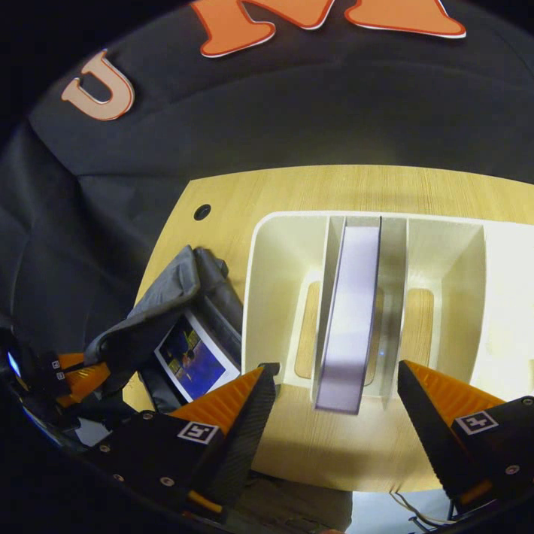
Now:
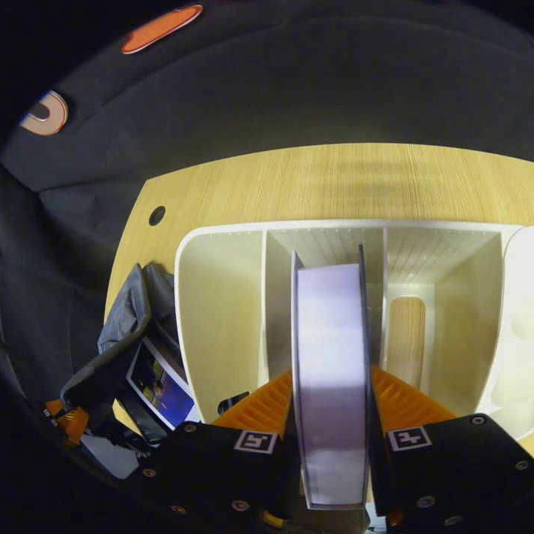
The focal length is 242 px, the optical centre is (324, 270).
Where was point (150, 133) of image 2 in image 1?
[208, 137]
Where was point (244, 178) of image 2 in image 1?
[287, 186]
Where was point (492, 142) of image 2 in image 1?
[494, 166]
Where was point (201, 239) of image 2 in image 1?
[277, 220]
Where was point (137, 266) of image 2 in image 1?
[187, 247]
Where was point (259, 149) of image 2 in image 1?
[301, 163]
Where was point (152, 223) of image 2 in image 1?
[197, 218]
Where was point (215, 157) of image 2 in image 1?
[262, 166]
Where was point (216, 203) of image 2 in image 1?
[262, 205]
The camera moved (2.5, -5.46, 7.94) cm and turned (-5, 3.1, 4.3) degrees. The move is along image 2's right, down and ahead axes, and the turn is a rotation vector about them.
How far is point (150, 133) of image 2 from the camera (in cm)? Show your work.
Match in image 1: (208, 137)
Lens distortion: too large to triangulate
Estimated depth ~ 29.5 cm
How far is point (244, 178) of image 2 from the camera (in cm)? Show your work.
Match in image 1: (287, 186)
Lens distortion: too large to triangulate
Estimated depth ~ 42.1 cm
